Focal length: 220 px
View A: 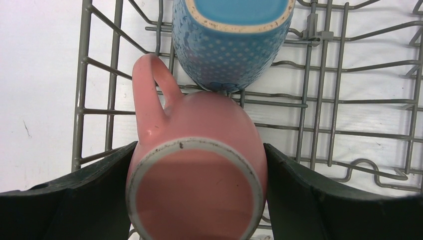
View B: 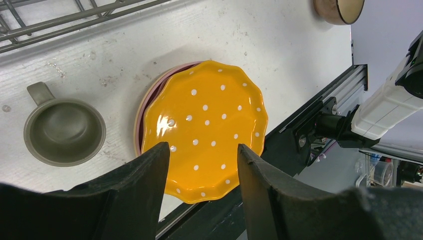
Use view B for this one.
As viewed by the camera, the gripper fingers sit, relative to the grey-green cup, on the right.
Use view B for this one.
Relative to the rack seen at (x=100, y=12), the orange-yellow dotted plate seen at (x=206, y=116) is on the right in the image.
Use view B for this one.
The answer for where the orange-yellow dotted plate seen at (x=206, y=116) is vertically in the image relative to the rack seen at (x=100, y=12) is down.
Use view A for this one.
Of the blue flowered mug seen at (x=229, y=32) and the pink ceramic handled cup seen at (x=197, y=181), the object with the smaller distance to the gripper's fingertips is the pink ceramic handled cup.
